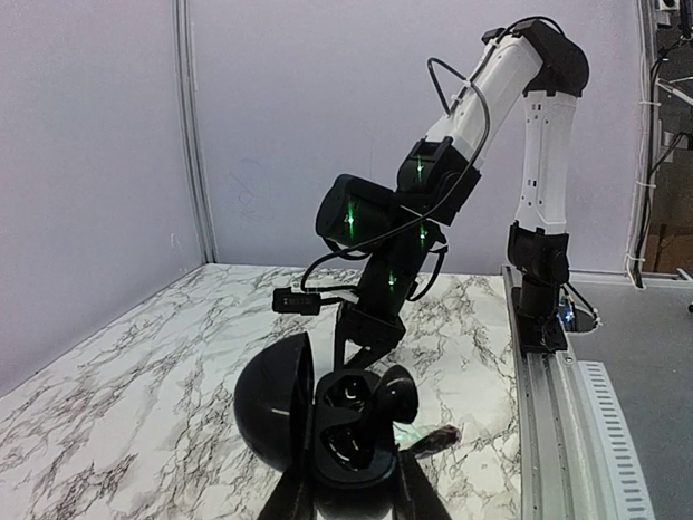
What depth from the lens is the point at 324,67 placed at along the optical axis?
72.1 centimetres

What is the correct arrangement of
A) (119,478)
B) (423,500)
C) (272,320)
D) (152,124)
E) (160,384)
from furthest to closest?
(152,124), (272,320), (160,384), (119,478), (423,500)

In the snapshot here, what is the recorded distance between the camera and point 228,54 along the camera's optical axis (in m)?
0.774

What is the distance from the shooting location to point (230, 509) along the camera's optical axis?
0.272m

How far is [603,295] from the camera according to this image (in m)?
0.581

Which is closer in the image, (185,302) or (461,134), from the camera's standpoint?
(461,134)

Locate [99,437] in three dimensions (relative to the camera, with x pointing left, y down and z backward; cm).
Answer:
(29.3, 20.8, -34.6)

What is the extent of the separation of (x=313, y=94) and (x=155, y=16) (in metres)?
0.451

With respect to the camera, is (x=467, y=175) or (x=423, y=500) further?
(x=467, y=175)

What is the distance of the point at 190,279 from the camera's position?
2.691 ft

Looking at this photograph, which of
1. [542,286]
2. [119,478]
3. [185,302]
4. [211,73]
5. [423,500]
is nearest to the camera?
[423,500]

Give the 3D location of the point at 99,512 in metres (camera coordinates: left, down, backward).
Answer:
(0.237, 0.238, -0.250)

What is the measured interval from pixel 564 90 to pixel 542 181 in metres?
0.123

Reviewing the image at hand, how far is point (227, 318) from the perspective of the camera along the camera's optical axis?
626mm

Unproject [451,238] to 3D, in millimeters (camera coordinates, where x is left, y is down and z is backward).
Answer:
(-218, -46, -763)

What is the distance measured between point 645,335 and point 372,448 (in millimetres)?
582

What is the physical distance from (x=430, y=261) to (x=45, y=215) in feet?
2.488

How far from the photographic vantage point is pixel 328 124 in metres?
0.762

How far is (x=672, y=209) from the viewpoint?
182.0cm

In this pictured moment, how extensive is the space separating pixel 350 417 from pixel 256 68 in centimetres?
85.4

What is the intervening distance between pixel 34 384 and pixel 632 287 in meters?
1.080

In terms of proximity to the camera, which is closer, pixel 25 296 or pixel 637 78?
pixel 25 296

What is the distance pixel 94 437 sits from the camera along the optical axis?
13.59 inches
